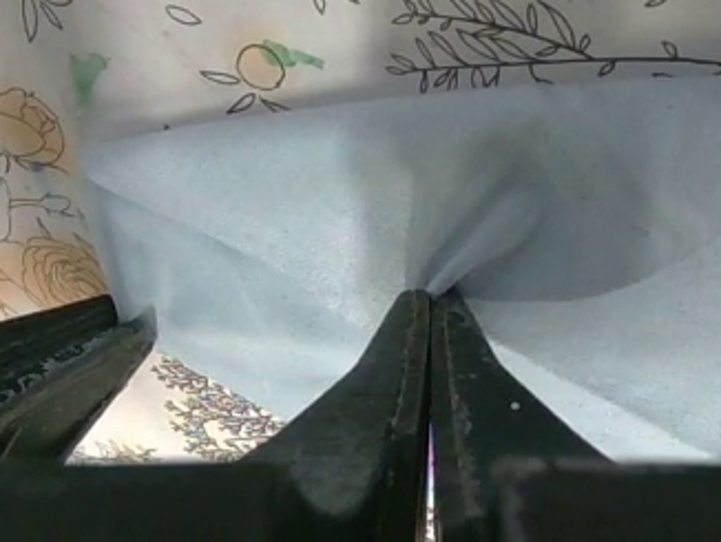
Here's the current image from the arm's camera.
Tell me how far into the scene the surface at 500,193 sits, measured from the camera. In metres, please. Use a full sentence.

From where the picture was taken, the surface at 500,193 is about 0.132 metres away.

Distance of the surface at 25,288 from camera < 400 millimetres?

Yes.

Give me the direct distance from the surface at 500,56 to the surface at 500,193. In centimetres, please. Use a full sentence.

From the surface at 500,56 to the surface at 500,193 it is 2.2 centimetres.

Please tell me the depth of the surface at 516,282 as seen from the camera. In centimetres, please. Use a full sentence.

Seen from the camera, the surface at 516,282 lies at a depth of 14.1 centimetres.

